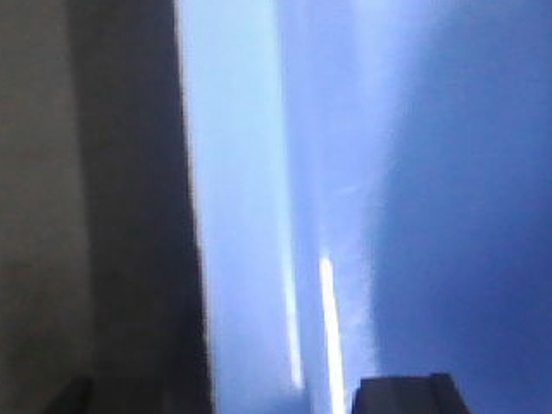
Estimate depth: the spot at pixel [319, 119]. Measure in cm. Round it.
About 17 cm.

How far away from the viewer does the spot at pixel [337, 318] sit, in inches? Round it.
About 7 in.

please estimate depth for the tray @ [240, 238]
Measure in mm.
About 128 mm.

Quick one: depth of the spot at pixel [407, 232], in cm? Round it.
About 17 cm.

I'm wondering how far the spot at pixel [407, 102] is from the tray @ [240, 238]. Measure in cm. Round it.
About 6 cm.

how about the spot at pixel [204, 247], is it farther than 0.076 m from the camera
Yes.

